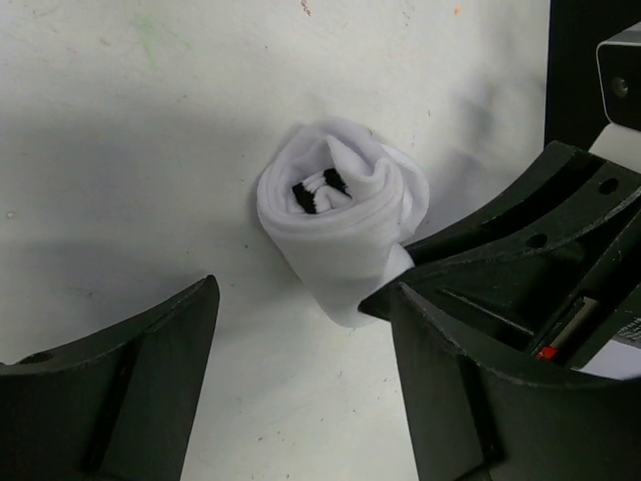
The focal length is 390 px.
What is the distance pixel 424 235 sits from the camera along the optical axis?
25.3 centimetres

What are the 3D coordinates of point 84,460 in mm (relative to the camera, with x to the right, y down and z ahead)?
(-42, 39, 70)

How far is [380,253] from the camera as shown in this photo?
5.93 inches

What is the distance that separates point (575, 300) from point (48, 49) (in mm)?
207

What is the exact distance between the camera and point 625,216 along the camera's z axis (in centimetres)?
15.0

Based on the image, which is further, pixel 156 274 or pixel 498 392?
pixel 156 274

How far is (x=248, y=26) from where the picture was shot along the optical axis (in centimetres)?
14.0

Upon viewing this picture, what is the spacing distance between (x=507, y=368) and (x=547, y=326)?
0.389 ft

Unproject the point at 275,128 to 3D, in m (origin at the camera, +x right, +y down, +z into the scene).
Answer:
(-0.017, -0.046, 0.159)

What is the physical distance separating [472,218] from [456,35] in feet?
0.357

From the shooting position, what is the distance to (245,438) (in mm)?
196

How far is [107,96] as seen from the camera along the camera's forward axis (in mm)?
117

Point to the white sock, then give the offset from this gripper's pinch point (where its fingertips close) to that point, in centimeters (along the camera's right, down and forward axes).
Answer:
(341,215), offset (1.3, -2.7, -1.4)

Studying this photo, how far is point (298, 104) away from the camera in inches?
6.40

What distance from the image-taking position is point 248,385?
187 millimetres

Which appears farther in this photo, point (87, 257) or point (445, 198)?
point (445, 198)

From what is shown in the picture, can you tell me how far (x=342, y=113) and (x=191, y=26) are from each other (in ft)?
0.245
